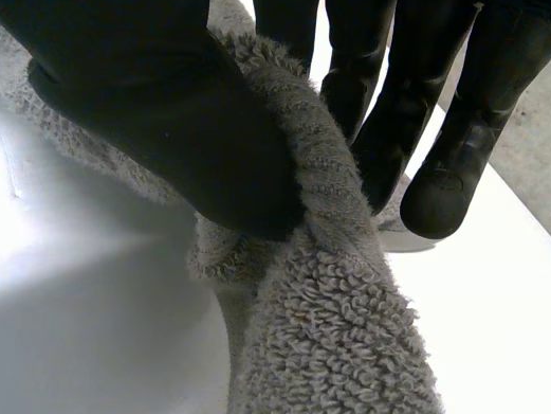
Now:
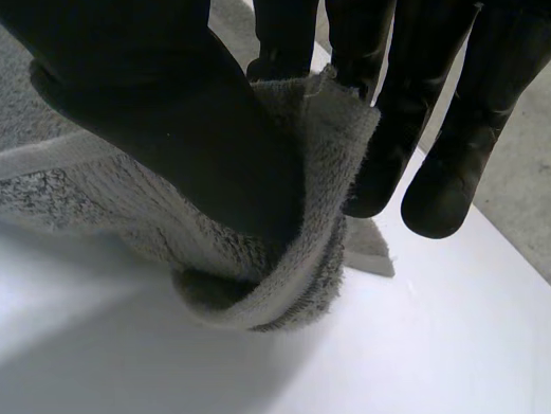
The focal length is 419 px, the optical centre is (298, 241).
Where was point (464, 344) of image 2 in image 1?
out of view
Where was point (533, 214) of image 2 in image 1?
out of view
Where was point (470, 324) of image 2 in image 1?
out of view
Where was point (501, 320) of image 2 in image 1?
out of view
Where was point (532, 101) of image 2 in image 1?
out of view
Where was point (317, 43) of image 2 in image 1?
hidden
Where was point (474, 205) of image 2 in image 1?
out of view
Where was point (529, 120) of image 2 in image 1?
out of view
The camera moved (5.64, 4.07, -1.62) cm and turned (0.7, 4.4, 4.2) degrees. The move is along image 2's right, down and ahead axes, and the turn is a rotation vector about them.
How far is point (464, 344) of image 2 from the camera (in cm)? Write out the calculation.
Same point in image 1: out of view, so can't triangulate
Estimated depth ≈ 34.2 cm
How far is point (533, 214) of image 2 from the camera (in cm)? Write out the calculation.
Same point in image 1: out of view, so can't triangulate
Estimated depth ≈ 61.8 cm
